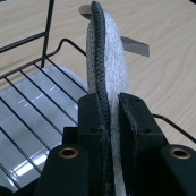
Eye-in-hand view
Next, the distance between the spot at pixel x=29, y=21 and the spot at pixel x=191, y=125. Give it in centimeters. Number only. 25.8
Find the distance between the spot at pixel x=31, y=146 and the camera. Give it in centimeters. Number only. 22.2
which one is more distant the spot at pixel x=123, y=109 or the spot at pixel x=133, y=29 spot at pixel x=133, y=29
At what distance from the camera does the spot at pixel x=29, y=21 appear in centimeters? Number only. 34.7
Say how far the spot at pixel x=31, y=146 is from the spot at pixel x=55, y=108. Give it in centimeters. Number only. 5.0
